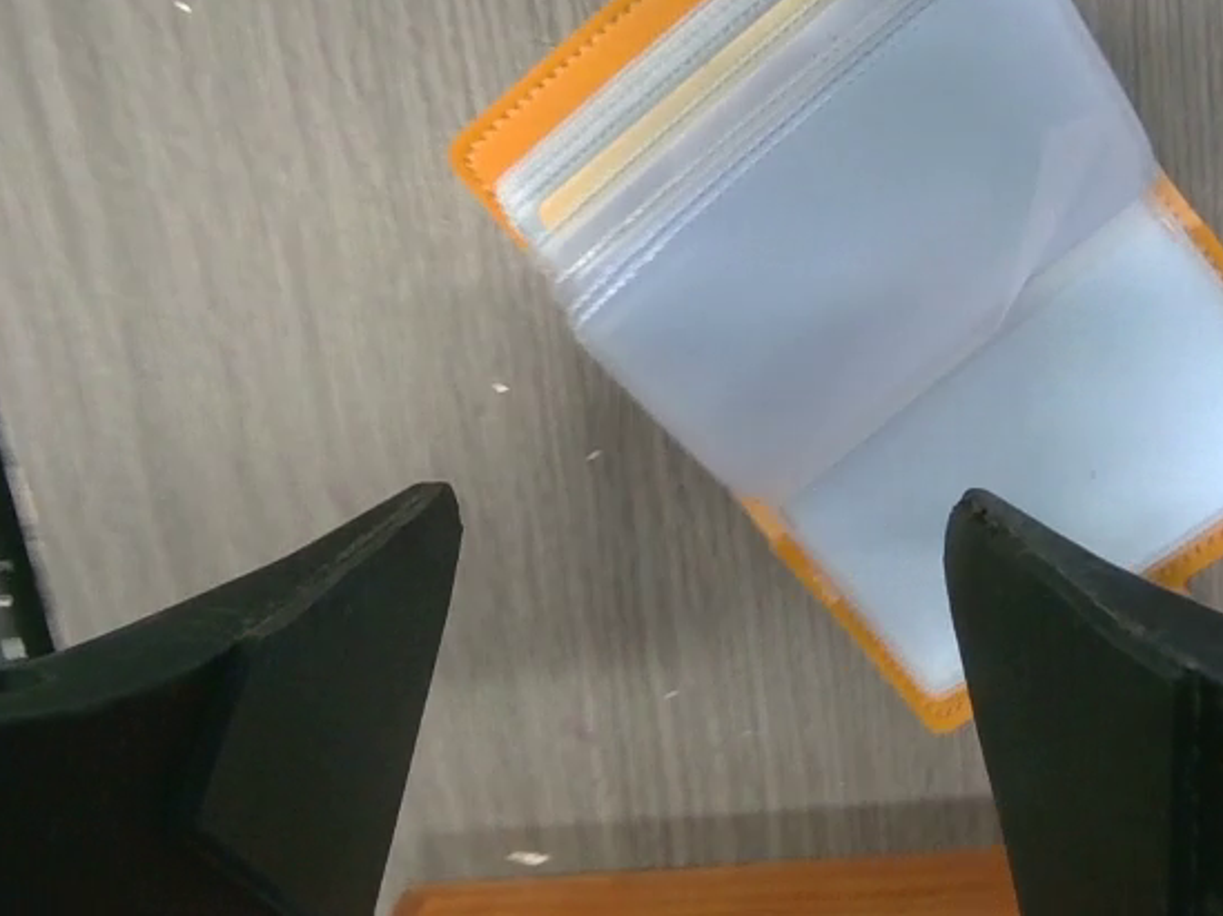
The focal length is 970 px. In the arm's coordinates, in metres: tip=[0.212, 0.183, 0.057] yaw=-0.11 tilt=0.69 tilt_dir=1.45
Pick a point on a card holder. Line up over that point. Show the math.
Card holder: pixel (898, 281)
Going straight down, the gripper lands at: (693, 455)
Gap right in the image ≈ 0.037 m
Gap up in the image ≈ 0.033 m
Image right, in the arm's axes = (cos(yaw), sin(yaw)) = (cos(-0.11), sin(-0.11)) = (0.994, -0.110)
Image up, in the arm's axes = (-sin(yaw), cos(yaw)) = (0.110, 0.994)
Move = gap right × image right + gap up × image up = 0.037 × (0.994, -0.110) + 0.033 × (0.110, 0.994) = (0.040, 0.029) m
New position = tip + move = (0.212, 0.183) + (0.040, 0.029) = (0.252, 0.212) m
Length of the move = √(0.040² + 0.029²) = 0.049 m
Lined up before moving (within 0.02 m)? 0.049 ≥ 0.02, so no
